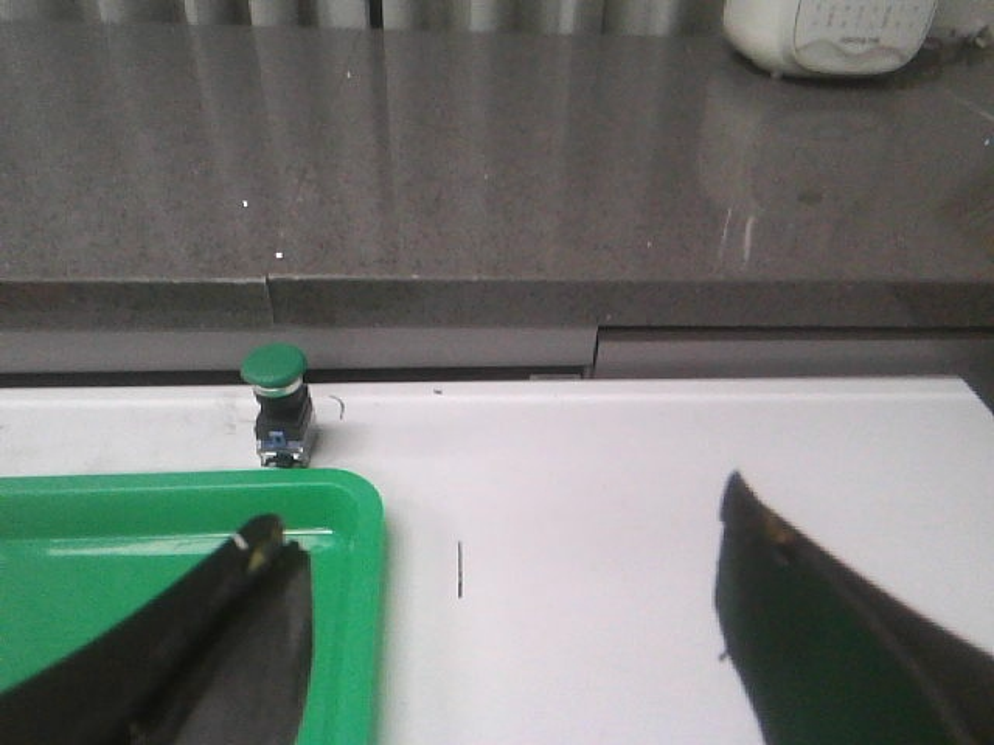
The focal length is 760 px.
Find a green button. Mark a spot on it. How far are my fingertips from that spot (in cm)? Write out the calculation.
Where the fingertips would meet: pixel (511, 564), depth ~ 11.7 cm
Green button: pixel (274, 365), depth ~ 46.1 cm
Ahead = object depth - fingertip depth = 46.1 - 11.7 = 34.4 cm
Right of the fingertips ~ -13.4 cm
Down from the fingertips ~ -2.5 cm
Straight-line distance = sqrt(ahead**2 + right**2 + down**2) = sqrt(34.4**2 + (-13.4)**2 + (-2.5)**2) = 37.0 cm
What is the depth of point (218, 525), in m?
0.445
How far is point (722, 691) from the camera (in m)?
0.382
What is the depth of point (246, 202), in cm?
58.8
